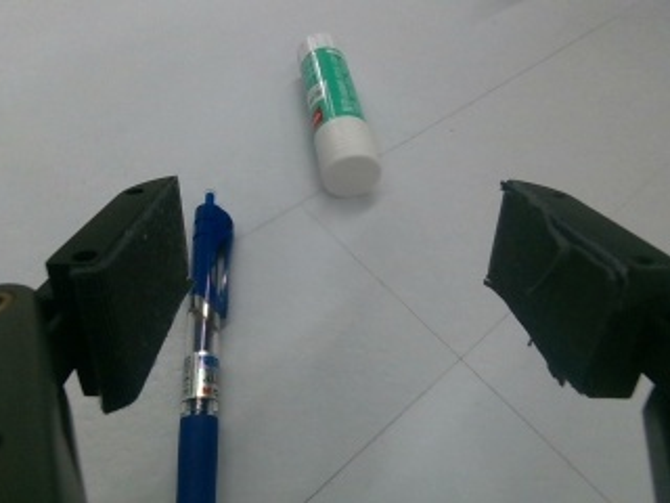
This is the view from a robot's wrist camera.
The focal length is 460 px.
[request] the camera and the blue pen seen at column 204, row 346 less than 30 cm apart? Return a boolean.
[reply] True
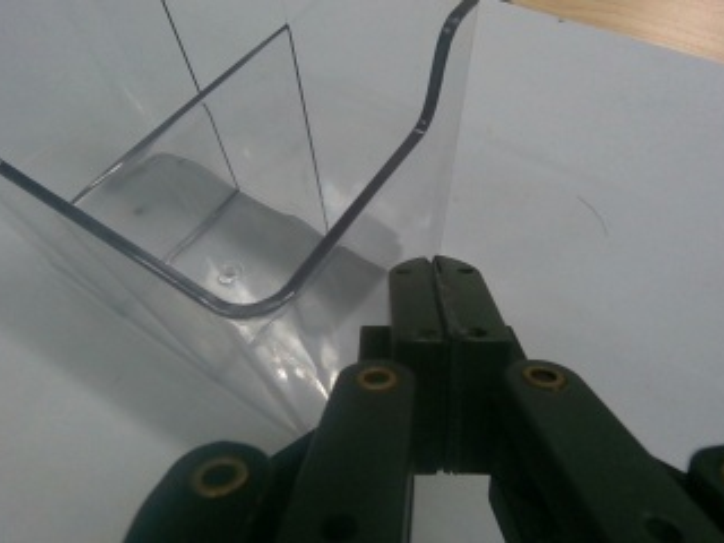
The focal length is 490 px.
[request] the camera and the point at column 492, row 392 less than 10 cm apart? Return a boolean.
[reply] True
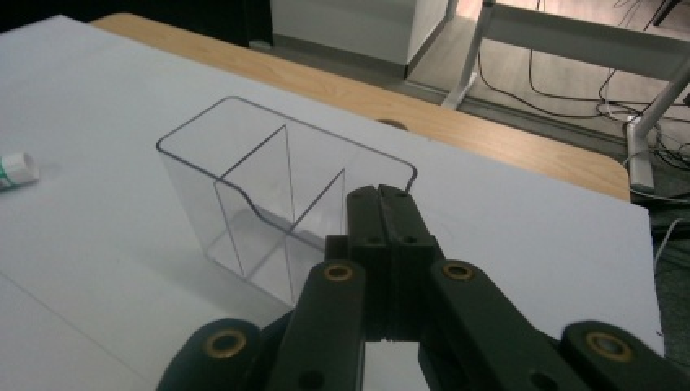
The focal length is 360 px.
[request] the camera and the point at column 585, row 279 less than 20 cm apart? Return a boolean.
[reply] False
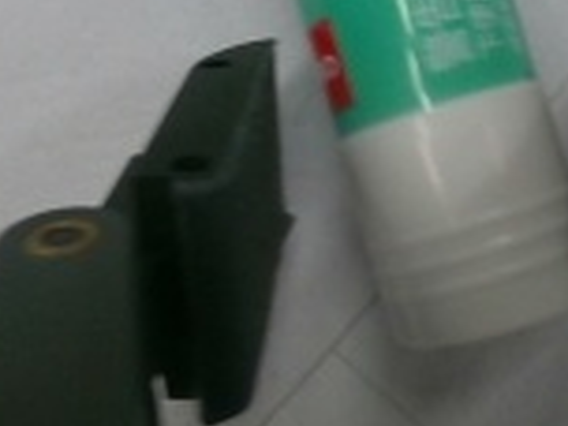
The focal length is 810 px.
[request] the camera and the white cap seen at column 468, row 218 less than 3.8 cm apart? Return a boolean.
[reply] False
